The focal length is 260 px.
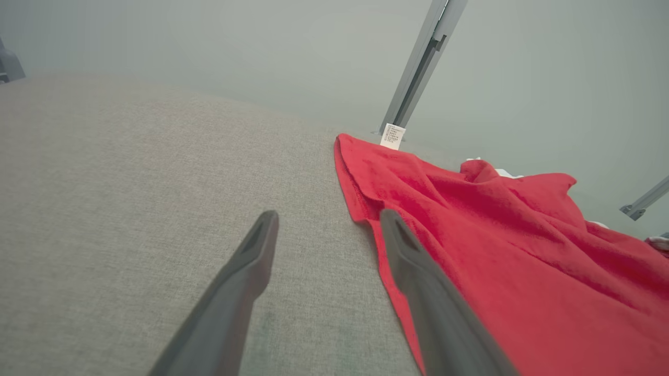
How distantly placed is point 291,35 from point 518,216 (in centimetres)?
56.8

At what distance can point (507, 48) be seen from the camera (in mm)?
584

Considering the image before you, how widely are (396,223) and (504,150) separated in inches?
33.23

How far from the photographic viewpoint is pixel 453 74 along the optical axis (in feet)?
2.061

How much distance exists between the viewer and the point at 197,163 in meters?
0.231

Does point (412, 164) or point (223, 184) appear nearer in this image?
point (223, 184)

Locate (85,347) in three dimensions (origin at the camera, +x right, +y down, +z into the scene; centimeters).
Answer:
(-12.2, 7.3, 12.0)

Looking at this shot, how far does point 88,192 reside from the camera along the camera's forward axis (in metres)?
0.180

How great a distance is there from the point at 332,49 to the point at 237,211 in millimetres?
527

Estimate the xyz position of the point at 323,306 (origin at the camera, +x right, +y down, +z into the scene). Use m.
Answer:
(-0.006, 0.068, 0.163)

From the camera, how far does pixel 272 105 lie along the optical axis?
66.9 cm

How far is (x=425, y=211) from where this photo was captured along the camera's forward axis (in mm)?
227

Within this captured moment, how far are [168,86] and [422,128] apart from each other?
0.611 meters

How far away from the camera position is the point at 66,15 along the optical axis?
0.524 m

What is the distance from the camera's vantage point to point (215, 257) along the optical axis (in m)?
0.168

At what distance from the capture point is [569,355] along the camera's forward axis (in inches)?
6.71

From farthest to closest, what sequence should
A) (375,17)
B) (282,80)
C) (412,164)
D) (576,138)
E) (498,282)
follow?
(576,138)
(282,80)
(375,17)
(412,164)
(498,282)

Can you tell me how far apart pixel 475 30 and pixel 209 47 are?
60.6cm

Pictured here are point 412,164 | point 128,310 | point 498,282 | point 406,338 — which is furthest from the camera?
point 412,164

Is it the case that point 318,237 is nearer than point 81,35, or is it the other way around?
point 318,237

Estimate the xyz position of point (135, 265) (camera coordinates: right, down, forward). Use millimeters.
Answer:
(-119, 40, 152)

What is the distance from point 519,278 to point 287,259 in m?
0.184

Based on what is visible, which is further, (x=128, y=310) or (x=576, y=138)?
(x=576, y=138)
